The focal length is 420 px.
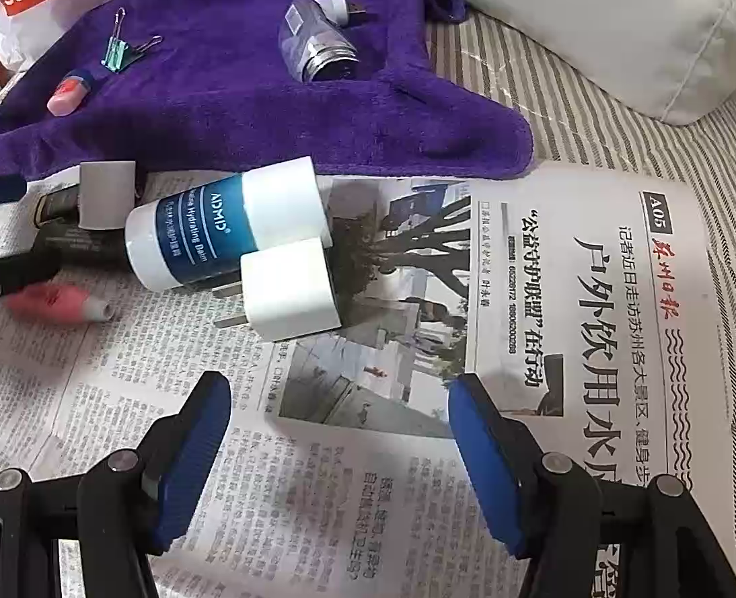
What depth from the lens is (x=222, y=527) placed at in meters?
0.115

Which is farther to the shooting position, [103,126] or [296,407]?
[103,126]

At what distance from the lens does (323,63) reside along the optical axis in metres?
0.173

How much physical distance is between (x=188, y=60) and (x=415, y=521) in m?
0.304

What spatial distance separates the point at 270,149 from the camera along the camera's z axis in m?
0.172

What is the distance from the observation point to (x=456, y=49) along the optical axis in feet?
0.745

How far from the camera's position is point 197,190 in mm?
138

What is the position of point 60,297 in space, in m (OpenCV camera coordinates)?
(-0.137, 0.002, 0.148)

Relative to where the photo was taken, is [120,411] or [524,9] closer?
[120,411]

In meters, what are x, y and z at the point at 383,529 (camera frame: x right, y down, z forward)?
(0.006, 0.071, 0.114)

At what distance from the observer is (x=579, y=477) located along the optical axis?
7.1cm

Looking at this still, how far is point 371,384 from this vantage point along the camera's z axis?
0.450 ft

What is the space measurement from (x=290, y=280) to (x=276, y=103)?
0.083 metres

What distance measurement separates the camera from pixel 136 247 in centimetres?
13.3

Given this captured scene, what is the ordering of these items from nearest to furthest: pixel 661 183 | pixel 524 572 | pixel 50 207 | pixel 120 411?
pixel 524 572 < pixel 120 411 < pixel 661 183 < pixel 50 207

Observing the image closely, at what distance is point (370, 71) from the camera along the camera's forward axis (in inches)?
6.89

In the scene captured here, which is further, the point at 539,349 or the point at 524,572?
the point at 539,349

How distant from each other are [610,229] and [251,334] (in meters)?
0.152

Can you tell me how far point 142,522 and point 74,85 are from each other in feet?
1.034

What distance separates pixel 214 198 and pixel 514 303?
0.114 metres

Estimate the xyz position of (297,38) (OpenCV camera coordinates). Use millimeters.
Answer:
(-36, -140, 188)

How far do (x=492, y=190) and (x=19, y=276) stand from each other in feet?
0.697

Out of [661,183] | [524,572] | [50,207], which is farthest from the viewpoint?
[50,207]
